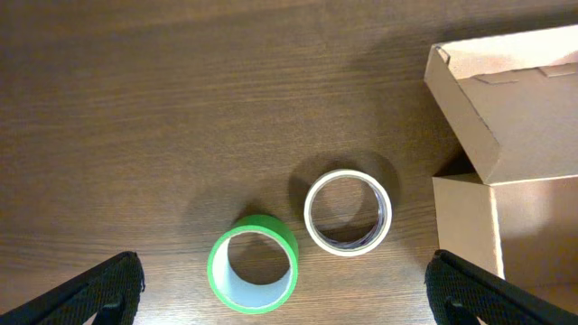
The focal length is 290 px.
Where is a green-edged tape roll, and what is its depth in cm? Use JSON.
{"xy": [251, 298], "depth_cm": 30.8}
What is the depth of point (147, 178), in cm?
34.4
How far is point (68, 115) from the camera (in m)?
0.349
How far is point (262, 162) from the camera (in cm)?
33.4
